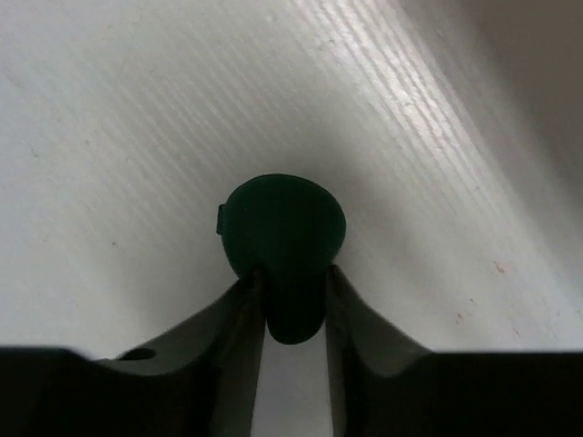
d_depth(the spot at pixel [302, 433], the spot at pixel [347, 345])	3.3 inches
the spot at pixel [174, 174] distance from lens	5.7 inches
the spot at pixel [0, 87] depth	5.7 inches
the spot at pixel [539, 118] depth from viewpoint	5.1 inches
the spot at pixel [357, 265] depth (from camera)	5.8 inches
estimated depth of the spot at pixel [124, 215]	5.9 inches
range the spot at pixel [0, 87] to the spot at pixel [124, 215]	2.2 inches
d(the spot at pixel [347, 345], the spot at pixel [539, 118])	3.9 inches
